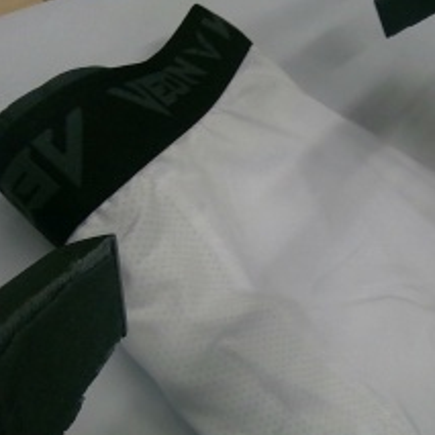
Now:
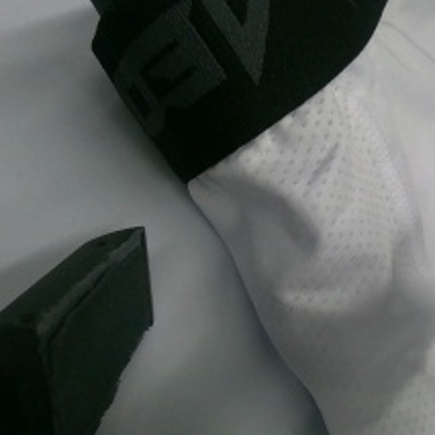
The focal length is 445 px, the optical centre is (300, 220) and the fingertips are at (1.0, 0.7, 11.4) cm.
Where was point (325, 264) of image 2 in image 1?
[139, 290]
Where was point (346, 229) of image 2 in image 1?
[149, 266]
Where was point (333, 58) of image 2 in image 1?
[137, 160]
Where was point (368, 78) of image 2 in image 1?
[179, 163]
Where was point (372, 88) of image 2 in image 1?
[184, 169]
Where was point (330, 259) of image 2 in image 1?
[141, 286]
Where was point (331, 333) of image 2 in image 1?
[155, 335]
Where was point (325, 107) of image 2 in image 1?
[131, 191]
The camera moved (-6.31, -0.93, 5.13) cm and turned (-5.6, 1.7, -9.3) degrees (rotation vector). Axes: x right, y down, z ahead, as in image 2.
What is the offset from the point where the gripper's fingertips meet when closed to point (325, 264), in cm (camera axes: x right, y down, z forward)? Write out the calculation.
Same point in image 1: (139, 290)
Lens distortion: small
With the camera's turn undone = (139, 290) rotated by (5.6, -1.7, 9.3) degrees = (119, 219)
Disparity in x = 119 - 325 = -206 px
Pixels from centre = 119 - 300 = -181 px
Depth = (focal length * move right - pixels from centre * move ahead) / disparity = (445 * (-6.31) - (-181) * 5.13) / (-206) = (-2807.95 - (-928.53)) / (-206) = -1879.42 / (-206) = 9.1 cm
Right of the camera = (x - centre x) * depth / focal length = (325 - 300) * 9.1 / 445 = 0.5 cm
Down from the camera = (y - centre y) * depth / focal length = (264 - 220) * 9.1 / 445 = 0.9 cm
Offset = (right, down, depth) - fingertips = (0.5, 0.9, 9.1) - (1.0, 0.7, 11.4) = (-0.5, 0.2, -2.3) cm
Between the fingers? yes
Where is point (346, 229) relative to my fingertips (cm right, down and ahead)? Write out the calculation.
Same point in image 1: (149, 266)
Lens distortion: small
With the camera's turn undone = (149, 266) rotated by (5.6, -1.7, 9.3) degrees = (133, 197)
Disparity in x = 133 - 346 = -213 px
Pixels from centre = 133 - 300 = -167 px
Depth = (focal length * move right - pixels from centre * move ahead) / disparity = (445 * (-6.31) - (-167) * 5.13) / (-213) = (-2807.95 - (-856.71)) / (-213) = -1951.24 / (-213) = 9.2 cm
Right of the camera = (x - centre x) * depth / focal length = (346 - 300) * 9.2 / 445 = 1.0 cm
Down from the camera = (y - centre y) * depth / focal length = (229 - 220) * 9.2 / 445 = 0.2 cm
Offset = (right, down, depth) - fingertips = (1.0, 0.2, 9.2) - (1.0, 0.7, 11.4) = (0.0, -0.5, -2.2) cm
Between the fingers? maybe
